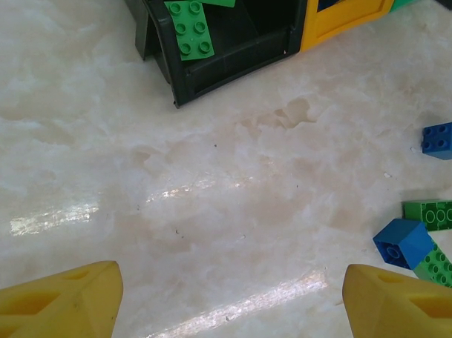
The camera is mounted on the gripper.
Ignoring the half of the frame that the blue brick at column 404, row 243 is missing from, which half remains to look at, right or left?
Right.
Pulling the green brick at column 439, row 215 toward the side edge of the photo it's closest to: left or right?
Right.
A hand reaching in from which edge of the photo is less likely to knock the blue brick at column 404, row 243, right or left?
Left.
